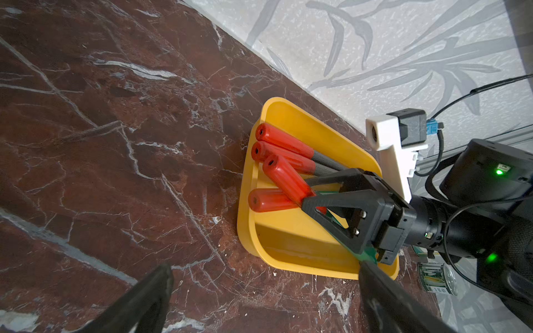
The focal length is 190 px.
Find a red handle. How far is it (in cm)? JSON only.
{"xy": [265, 199], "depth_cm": 20.9}
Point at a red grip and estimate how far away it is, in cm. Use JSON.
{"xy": [271, 134], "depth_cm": 24.4}
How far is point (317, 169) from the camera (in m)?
0.301
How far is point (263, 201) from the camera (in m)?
0.206
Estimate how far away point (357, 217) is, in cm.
20.3
